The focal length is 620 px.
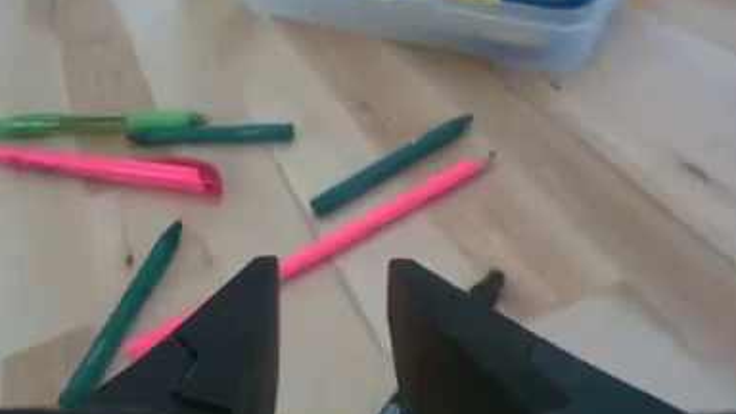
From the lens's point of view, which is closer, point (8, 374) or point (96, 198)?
point (8, 374)

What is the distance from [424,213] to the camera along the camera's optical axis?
0.260 metres

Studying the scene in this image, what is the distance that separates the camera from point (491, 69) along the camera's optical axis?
1.069 feet

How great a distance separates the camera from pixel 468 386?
7.6 cm

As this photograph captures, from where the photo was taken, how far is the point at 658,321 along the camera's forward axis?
0.221 m

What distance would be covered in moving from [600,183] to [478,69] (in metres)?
0.093

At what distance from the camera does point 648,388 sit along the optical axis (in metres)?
0.206

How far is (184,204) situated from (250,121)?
61 millimetres

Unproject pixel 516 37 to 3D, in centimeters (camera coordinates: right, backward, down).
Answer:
(6.9, -30.4, -8.0)

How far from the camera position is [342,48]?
352 mm

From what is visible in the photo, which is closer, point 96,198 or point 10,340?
point 10,340

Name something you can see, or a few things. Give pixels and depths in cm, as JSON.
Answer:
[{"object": "thin pink pen", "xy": [374, 217], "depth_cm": 25.4}, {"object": "green highlighter", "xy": [87, 125], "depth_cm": 31.3}, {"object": "pink highlighter", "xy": [106, 169], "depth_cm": 28.2}]

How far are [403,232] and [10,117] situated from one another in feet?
0.744

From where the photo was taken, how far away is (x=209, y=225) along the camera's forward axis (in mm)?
264

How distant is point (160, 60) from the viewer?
36.2cm

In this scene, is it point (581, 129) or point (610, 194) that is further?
point (581, 129)

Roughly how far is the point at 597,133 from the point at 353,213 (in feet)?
0.371

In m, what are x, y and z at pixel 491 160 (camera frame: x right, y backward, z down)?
(0.052, -0.280, -0.021)
